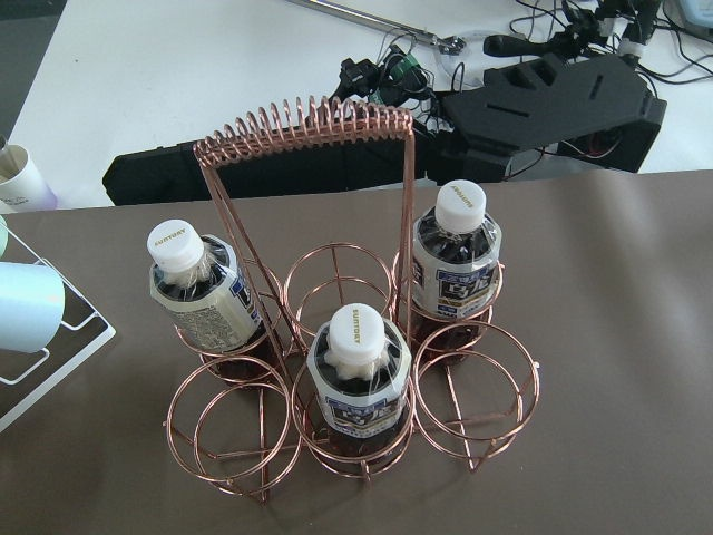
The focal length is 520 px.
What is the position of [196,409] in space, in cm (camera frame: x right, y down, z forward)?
(-14.9, 12.9, 48.0)

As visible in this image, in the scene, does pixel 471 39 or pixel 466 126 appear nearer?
pixel 466 126

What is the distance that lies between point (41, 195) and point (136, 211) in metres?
0.216

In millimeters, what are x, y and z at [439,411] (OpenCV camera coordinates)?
(74, 127, 467)

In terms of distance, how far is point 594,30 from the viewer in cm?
80.0

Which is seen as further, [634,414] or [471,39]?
[471,39]

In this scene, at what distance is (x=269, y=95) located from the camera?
859 millimetres

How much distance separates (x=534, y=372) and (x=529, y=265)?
189 mm

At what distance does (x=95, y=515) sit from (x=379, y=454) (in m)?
0.254

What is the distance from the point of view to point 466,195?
1.057 feet

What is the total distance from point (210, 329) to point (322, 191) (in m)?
0.359

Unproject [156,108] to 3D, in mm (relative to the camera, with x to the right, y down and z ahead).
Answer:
(-331, -267, 855)

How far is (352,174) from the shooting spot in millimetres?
670

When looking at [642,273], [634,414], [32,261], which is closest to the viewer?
[634,414]

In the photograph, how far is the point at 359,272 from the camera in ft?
1.795

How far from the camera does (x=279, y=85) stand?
0.870m

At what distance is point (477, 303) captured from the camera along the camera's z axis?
1.279ft

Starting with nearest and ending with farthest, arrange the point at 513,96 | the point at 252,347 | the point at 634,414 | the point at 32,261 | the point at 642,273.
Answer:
the point at 252,347
the point at 634,414
the point at 642,273
the point at 32,261
the point at 513,96

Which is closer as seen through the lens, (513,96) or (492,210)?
(492,210)

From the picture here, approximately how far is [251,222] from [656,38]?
0.779 metres

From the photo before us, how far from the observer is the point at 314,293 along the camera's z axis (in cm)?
53.7

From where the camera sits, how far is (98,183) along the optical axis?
30.45 inches

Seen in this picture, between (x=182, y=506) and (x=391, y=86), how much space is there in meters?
0.558
